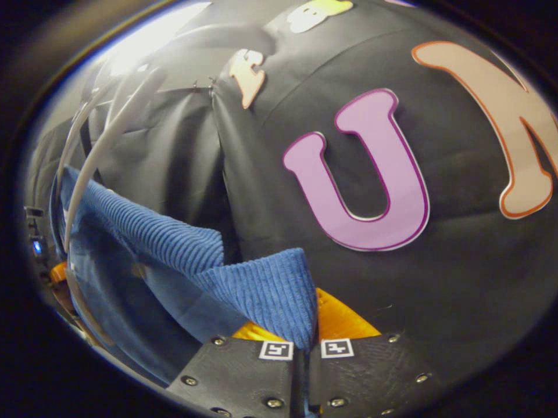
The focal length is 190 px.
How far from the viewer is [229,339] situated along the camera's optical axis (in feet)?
0.221

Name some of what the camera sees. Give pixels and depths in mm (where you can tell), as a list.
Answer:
- white hanger (99, 151)
- garment (256, 291): 103 mm

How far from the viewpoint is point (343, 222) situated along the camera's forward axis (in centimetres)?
31.4

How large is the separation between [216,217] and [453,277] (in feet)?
2.171

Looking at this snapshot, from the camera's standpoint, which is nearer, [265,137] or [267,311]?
[267,311]

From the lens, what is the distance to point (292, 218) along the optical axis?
42.4cm

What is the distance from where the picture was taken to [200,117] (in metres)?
0.711

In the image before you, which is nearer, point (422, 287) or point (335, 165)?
point (422, 287)

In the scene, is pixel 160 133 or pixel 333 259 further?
pixel 160 133

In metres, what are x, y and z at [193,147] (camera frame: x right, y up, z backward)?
(-0.344, 0.272, -0.648)

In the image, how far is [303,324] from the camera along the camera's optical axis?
0.269 ft

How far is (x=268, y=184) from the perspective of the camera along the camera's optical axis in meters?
0.481

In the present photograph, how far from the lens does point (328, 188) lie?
13.13 inches

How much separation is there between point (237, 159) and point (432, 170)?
560 millimetres

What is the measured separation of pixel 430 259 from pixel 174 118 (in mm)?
988

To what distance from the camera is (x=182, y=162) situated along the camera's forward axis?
1.994 feet

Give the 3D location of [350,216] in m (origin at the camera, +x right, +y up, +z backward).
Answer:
(0.122, -0.014, -0.301)

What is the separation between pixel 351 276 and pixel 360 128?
0.293 meters
